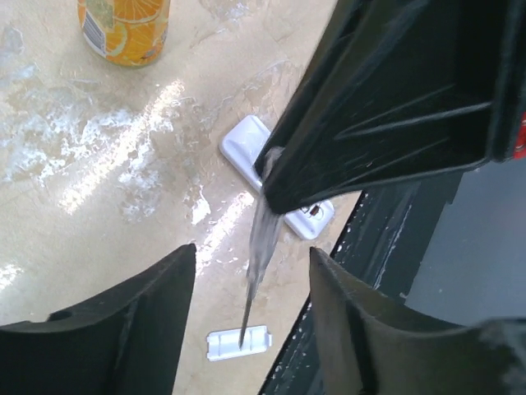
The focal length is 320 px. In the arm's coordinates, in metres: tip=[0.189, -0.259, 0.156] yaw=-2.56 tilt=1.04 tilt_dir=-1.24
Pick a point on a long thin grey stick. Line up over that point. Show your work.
Long thin grey stick: pixel (259, 243)
Going straight down, the gripper lands at: (250, 253)
Offset right in the picture ≈ 0.001 m
Offset up in the picture ≈ 0.004 m
Picture right, in the arm's axes = (cos(yaw), sin(yaw)) = (cos(-2.56), sin(-2.56)) = (-0.836, -0.549)
Picture up, in the arm's axes = (-sin(yaw), cos(yaw)) = (0.549, -0.836)
Move = offset right × picture right + offset up × picture up = 0.001 × (-0.836, -0.549) + 0.004 × (0.549, -0.836) = (0.001, -0.004) m
Goal = tip + move = (0.189, -0.259) + (0.001, -0.004) = (0.190, -0.263) m
Length of the move = √(0.001² + (-0.004)²) = 0.004 m
Already lined up (within 0.02 m)? 0.004 < 0.02, so yes
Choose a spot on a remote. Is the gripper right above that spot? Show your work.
Remote: pixel (243, 141)
Going straight down, the gripper lands at: (250, 253)
Offset right in the picture ≈ 0.038 m (as if seen from straight overhead; perspective puts the point's pixel left of the landing spot)
Offset up in the picture ≈ 0.096 m
Picture right, in the arm's axes = (cos(yaw), sin(yaw)) = (cos(-2.56), sin(-2.56)) = (-0.836, -0.549)
Picture up, in the arm's axes = (-sin(yaw), cos(yaw)) = (0.549, -0.836)
Move = offset right × picture right + offset up × picture up = 0.038 × (-0.836, -0.549) + 0.096 × (0.549, -0.836) = (0.021, -0.101) m
Goal = tip + move = (0.189, -0.259) + (0.021, -0.101) = (0.210, -0.360) m
Length of the move = √(0.021² + (-0.101)²) = 0.103 m
Lined up (within 0.02 m)? 0.103 ≥ 0.02, so no
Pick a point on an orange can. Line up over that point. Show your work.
Orange can: pixel (123, 29)
Going straight down, the gripper lands at: (250, 253)
Offset right in the picture ≈ -0.064 m
Offset up in the picture ≈ 0.151 m
Picture right, in the arm's axes = (cos(yaw), sin(yaw)) = (cos(-2.56), sin(-2.56)) = (-0.836, -0.549)
Picture up, in the arm's axes = (-sin(yaw), cos(yaw)) = (0.549, -0.836)
Move = offset right × picture right + offset up × picture up = -0.064 × (-0.836, -0.549) + 0.151 × (0.549, -0.836) = (0.136, -0.091) m
Goal = tip + move = (0.189, -0.259) + (0.136, -0.091) = (0.325, -0.350) m
Length of the move = √(0.136² + (-0.091)²) = 0.164 m
Already lined up (within 0.02 m)? 0.164 ≥ 0.02, so no
